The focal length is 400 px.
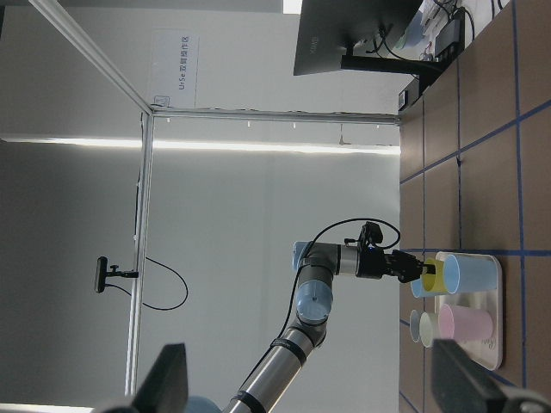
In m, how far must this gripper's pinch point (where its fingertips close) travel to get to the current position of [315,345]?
0.771

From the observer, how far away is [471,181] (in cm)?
89.5

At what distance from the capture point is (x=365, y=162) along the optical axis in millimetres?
2718

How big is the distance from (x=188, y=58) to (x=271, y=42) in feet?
1.982

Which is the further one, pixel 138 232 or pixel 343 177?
pixel 343 177

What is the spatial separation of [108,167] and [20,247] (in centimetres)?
80.2

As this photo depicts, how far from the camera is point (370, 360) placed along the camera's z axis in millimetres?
2563

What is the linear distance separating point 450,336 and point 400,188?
28.59 inches

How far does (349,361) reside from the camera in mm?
2566

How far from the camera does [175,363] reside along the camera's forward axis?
131 mm

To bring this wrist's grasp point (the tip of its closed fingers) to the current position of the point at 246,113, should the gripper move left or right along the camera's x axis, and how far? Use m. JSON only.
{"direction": "left", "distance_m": 0.125}

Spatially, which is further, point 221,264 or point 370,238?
point 221,264

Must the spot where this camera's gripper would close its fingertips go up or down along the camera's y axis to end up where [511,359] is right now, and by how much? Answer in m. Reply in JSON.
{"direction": "down", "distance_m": 0.217}

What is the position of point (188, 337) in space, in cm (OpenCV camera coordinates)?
(-57.7, 85.7, 261.6)

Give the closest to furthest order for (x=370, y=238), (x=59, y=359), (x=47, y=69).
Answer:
(x=370, y=238), (x=59, y=359), (x=47, y=69)

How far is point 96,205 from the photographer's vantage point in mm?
2723

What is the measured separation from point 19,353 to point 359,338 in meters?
2.233

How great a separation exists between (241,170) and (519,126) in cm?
213.8

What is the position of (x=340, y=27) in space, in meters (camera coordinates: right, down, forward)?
(0.179, -0.508, 1.132)

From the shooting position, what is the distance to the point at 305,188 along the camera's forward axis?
2.716 metres

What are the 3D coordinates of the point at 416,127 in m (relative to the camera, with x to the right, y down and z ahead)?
(0.445, -0.253, 1.282)

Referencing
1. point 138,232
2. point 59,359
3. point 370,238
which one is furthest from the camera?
point 59,359

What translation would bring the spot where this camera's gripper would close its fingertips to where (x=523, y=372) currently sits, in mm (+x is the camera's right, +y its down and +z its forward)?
(411, 227, 524)

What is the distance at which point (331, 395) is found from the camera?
8.345 feet

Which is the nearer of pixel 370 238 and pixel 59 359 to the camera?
pixel 370 238

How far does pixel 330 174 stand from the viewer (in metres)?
2.721

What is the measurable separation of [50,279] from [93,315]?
385 millimetres
